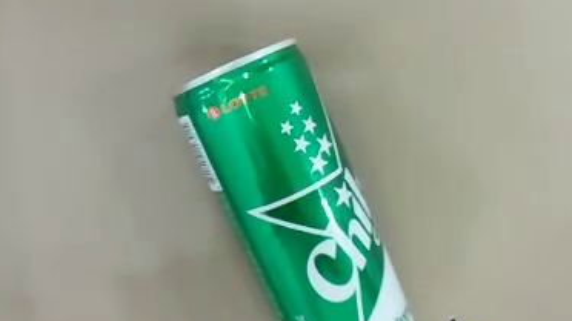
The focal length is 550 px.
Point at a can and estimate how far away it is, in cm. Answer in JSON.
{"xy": [295, 215], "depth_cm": 18.8}
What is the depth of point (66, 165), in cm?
23.0
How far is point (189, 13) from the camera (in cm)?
21.9
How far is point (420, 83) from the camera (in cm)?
23.1
